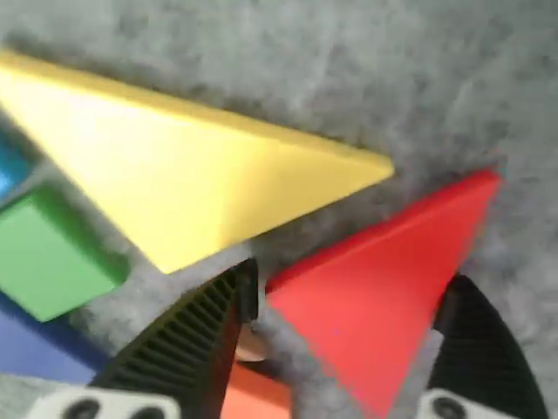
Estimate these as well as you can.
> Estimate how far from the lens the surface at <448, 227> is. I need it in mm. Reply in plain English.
The surface at <448, 227> appears at a camera distance of 97 millimetres.
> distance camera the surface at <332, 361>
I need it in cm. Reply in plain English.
In this image, the depth of the surface at <332, 361> is roughly 12.7 centimetres.
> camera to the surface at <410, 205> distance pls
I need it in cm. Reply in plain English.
From where the picture was taken, the surface at <410, 205> is about 10.4 centimetres away.
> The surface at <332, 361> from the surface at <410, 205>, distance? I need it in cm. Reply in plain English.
The surface at <410, 205> lies at a distance from the surface at <332, 361> of about 5.8 centimetres.
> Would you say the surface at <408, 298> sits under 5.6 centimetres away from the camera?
Nope.
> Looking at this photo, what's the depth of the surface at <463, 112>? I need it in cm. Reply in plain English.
Looking through the camera, the surface at <463, 112> is about 9.1 centimetres away.
